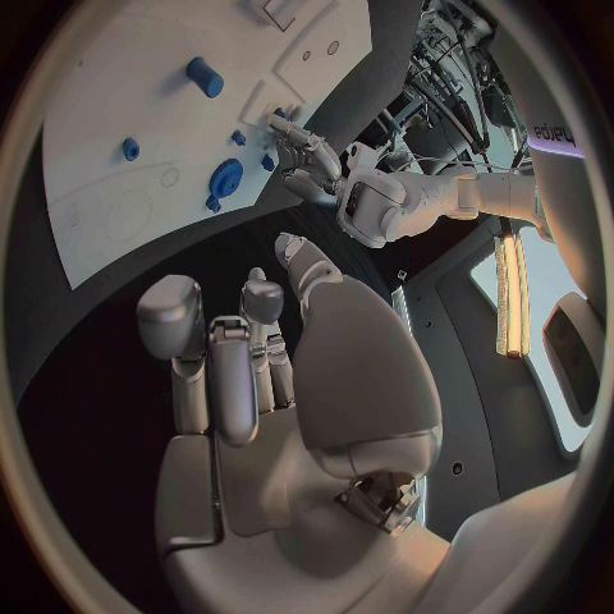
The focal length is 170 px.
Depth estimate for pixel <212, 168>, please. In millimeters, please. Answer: 198 millimeters
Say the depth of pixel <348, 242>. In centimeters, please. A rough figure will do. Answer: 217 centimeters
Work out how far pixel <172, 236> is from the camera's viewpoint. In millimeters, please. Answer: 235 millimeters
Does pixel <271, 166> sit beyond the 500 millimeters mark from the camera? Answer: No
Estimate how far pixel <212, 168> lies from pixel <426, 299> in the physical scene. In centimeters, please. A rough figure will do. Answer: 251 centimeters
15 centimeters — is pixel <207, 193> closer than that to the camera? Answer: No
